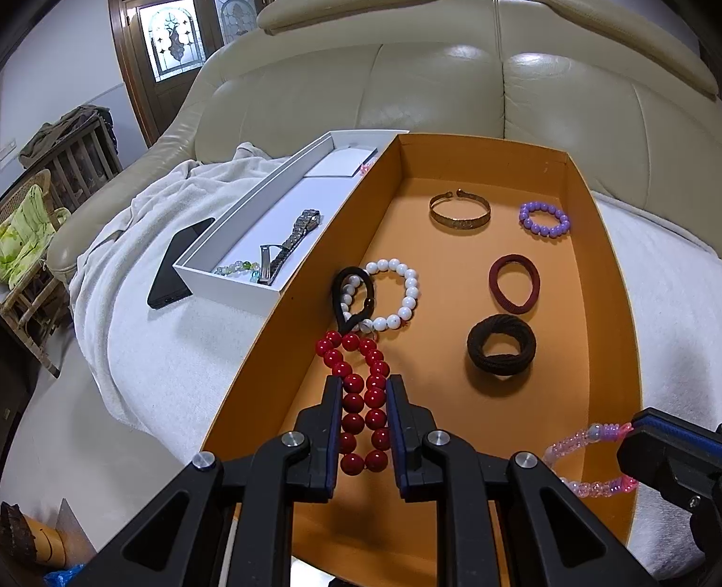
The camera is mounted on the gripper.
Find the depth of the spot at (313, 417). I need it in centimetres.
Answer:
9.2
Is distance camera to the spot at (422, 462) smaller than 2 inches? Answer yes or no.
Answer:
no
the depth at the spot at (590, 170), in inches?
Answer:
12.1
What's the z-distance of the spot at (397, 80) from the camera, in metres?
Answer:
0.401
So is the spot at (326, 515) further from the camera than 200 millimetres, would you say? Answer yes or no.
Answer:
no
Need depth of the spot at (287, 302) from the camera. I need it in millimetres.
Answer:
164
